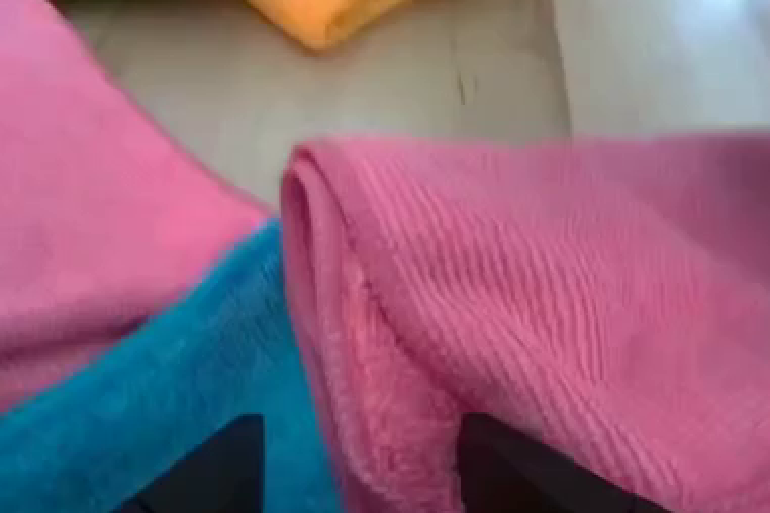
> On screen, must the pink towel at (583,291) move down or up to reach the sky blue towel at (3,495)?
Down.
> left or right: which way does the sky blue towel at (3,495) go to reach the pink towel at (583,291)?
Right.
